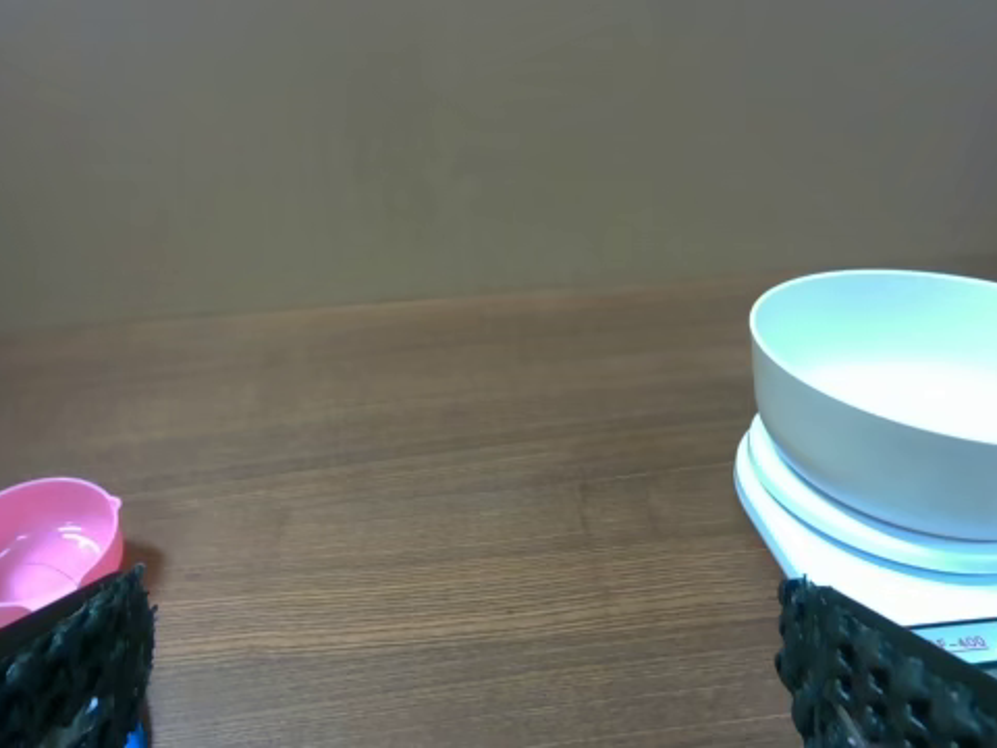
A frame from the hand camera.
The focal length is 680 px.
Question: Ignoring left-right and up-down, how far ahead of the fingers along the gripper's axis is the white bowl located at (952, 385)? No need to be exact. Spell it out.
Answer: twenty-five centimetres

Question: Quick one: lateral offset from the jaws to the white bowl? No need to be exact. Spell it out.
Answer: right twenty-five centimetres

